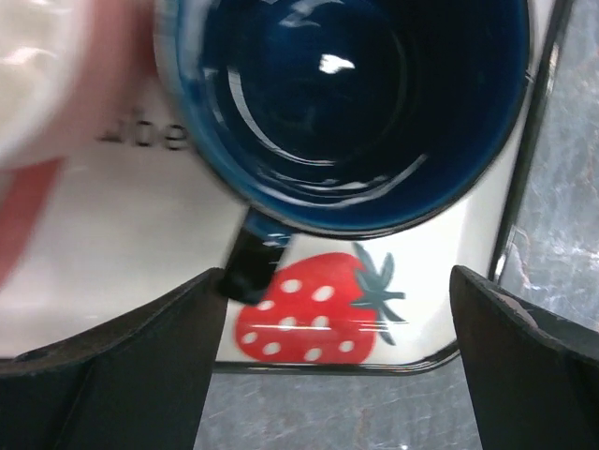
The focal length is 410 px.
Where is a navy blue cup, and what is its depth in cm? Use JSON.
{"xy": [348, 98], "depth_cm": 16.6}
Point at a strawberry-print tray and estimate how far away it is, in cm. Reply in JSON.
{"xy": [141, 219], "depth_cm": 17.7}
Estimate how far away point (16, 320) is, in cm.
17.8
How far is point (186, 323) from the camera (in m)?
0.109
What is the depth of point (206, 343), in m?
0.124
